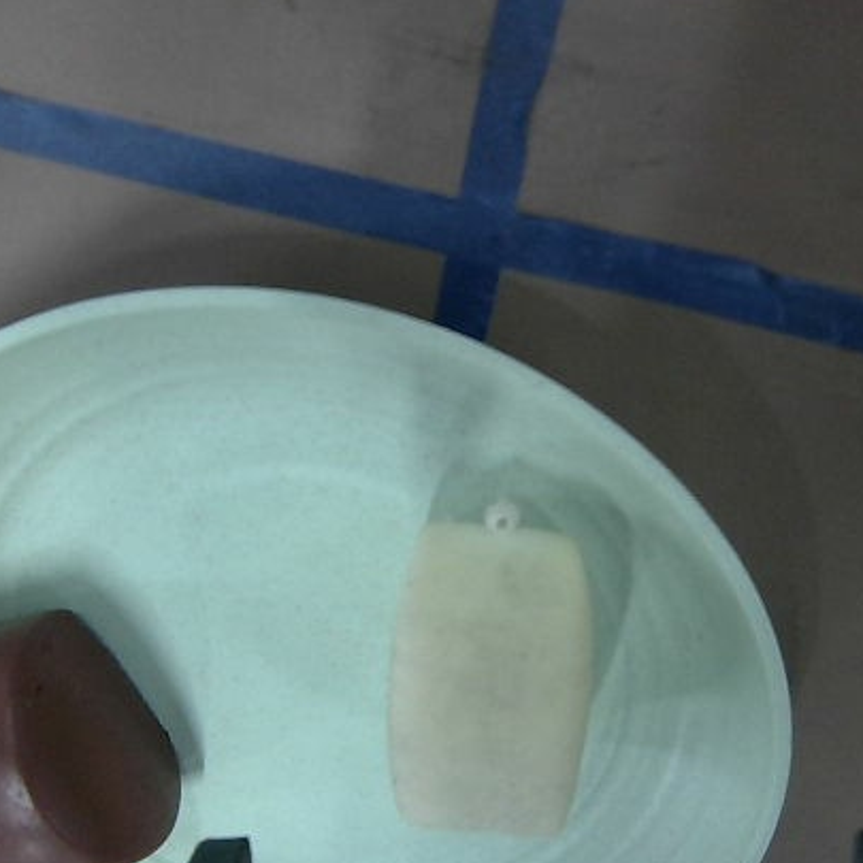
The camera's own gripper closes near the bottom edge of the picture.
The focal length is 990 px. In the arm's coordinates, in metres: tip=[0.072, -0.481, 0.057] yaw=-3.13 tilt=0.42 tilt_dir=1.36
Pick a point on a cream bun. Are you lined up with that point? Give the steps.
Cream bun: pixel (495, 674)
Where the gripper would land: (549, 777)
Offset right in the picture ≈ -0.010 m
Offset up in the picture ≈ 0.019 m
Picture right, in the arm's axes = (cos(yaw), sin(yaw)) = (cos(-3.13), sin(-3.13)) = (-1.000, -0.012)
Picture up, in the arm's axes = (-sin(yaw), cos(yaw)) = (0.012, -1.000)
Move = offset right × picture right + offset up × picture up = -0.010 × (-1.000, -0.012) + 0.019 × (0.012, -1.000) = (0.010, -0.019) m
New position = tip + move = (0.072, -0.481) + (0.010, -0.019) = (0.082, -0.500) m
Length of the move = √(0.010² + (-0.019)²) = 0.021 m
Lined up (within 0.02 m)? 0.021 ≥ 0.02, so no
